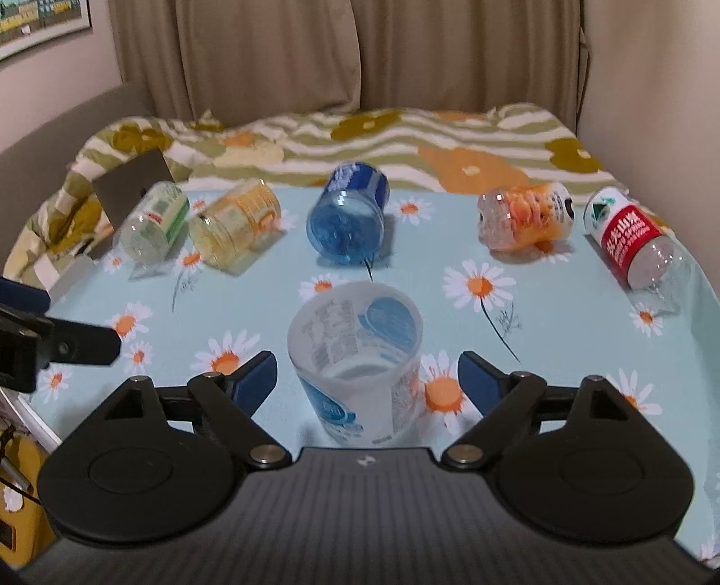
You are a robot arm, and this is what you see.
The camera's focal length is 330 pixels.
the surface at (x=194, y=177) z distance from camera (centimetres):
94.1
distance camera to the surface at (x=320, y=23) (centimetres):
104.8
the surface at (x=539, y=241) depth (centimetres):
29.7
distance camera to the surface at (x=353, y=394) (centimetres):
13.0
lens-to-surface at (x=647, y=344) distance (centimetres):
19.4
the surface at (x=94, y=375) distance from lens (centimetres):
21.4
